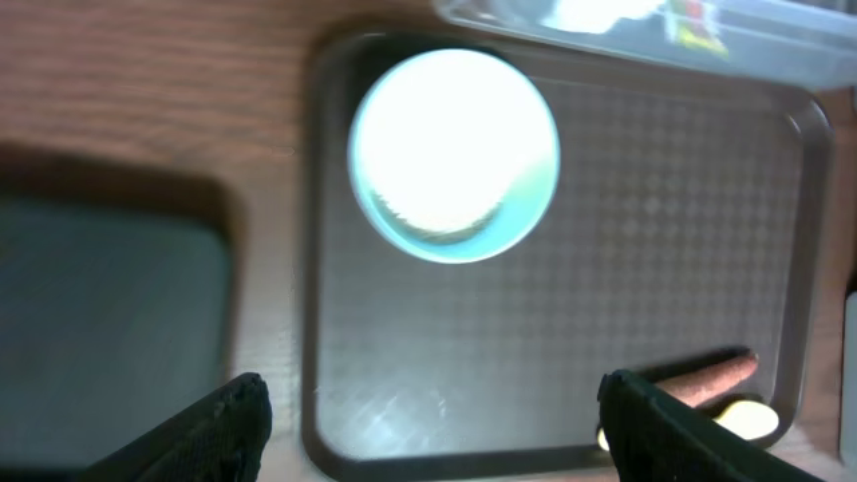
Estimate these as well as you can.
> How far is the black tray seen at x=659, y=273 from my fingertips?
0.300 m.
